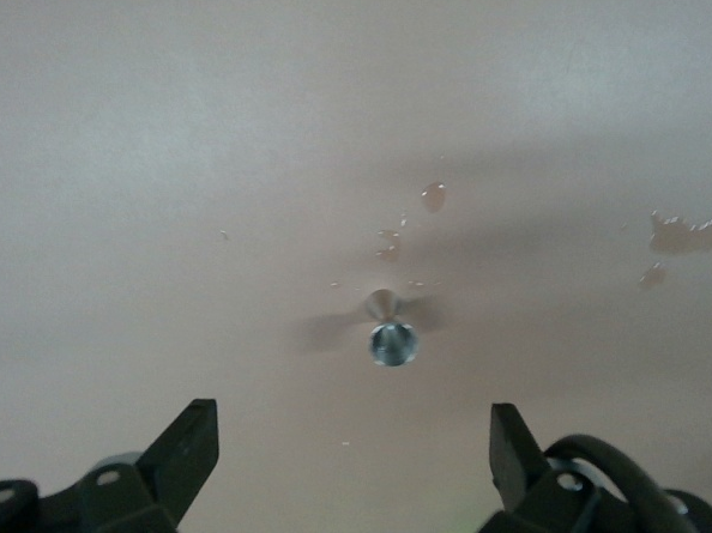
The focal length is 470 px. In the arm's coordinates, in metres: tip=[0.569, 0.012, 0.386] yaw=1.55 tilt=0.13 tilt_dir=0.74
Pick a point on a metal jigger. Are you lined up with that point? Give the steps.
Metal jigger: pixel (391, 339)
Spot straight below the gripper: (345, 244)
Offset right in the picture ≈ 0.043 m
Offset up in the picture ≈ -0.082 m
Picture right, in the arm's axes = (cos(yaw), sin(yaw)) = (cos(1.55), sin(1.55)) = (0.021, 1.000)
Picture up, in the arm's axes = (-sin(yaw), cos(yaw)) = (-1.000, 0.021)
Move = offset right × picture right + offset up × picture up = 0.043 × (0.021, 1.000) + (-0.082) × (-1.000, 0.021) = (0.083, 0.041) m
Goal = tip + move = (0.569, 0.012) + (0.083, 0.041) = (0.652, 0.053) m
Distance to move = √(0.083² + 0.041²) = 0.093 m
Lined up (within 0.02 m)? 0.093 ≥ 0.02, so no
